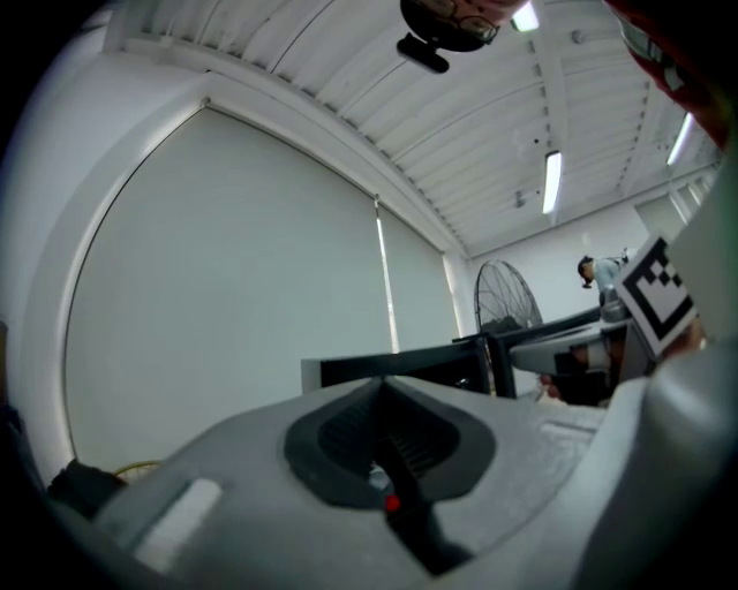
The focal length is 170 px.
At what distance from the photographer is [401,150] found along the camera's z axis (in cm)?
157.8

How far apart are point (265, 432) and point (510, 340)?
48.1 centimetres

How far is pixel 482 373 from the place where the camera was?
13.50 inches

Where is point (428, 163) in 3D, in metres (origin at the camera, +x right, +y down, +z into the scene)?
(0.655, -1.514, 1.711)

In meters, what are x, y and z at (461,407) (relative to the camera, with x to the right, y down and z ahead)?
(0.039, 0.051, 0.063)

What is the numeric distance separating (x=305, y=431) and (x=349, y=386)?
0.144 ft

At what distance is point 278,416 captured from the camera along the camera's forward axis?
6.0 centimetres

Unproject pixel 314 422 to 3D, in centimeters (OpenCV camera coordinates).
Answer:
(-2.3, 5.2, 5.8)

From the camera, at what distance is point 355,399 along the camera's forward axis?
81 mm

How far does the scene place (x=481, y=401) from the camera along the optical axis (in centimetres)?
6.4

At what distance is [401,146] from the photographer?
5.058 ft

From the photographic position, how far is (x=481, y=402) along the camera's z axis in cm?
6.3

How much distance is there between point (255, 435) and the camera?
0.150 ft

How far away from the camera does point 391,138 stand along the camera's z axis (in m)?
1.46
